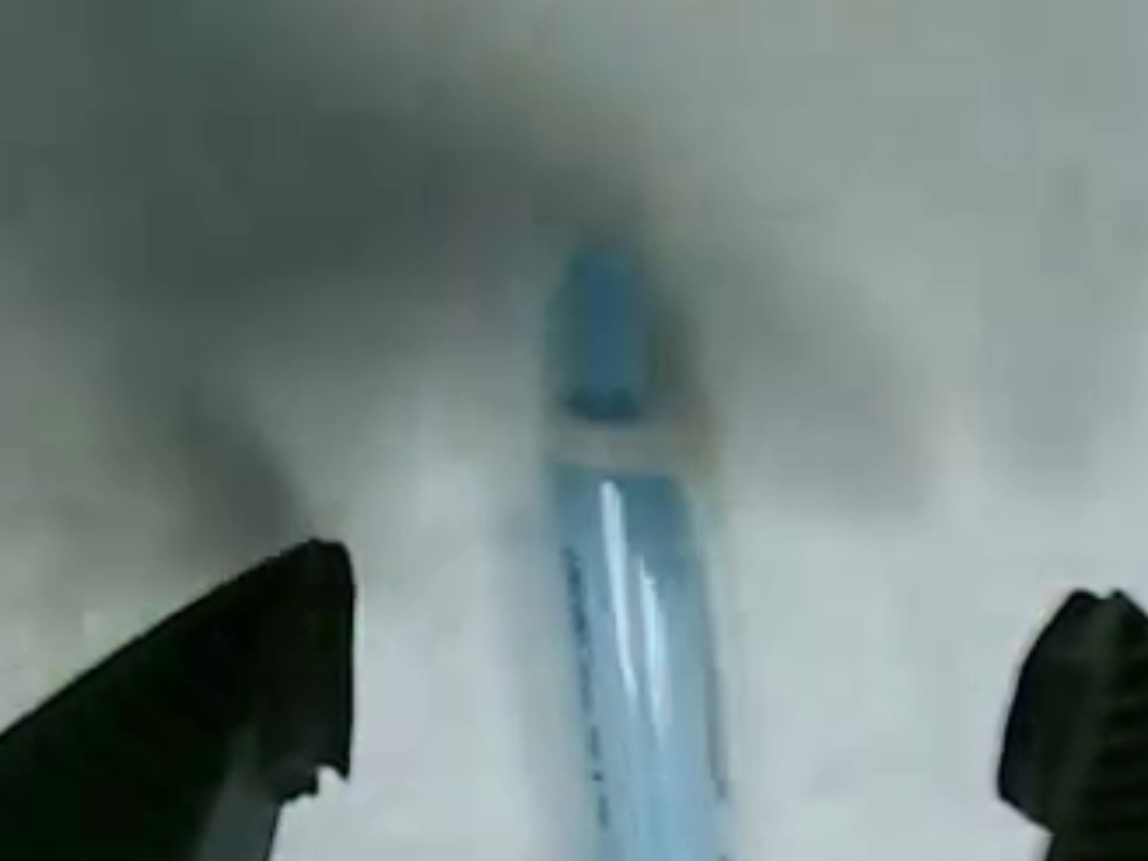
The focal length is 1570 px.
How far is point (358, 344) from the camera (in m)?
0.137
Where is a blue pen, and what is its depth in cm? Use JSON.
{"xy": [642, 701], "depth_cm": 15.2}
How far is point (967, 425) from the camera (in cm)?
14.7
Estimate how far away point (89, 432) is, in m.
0.136
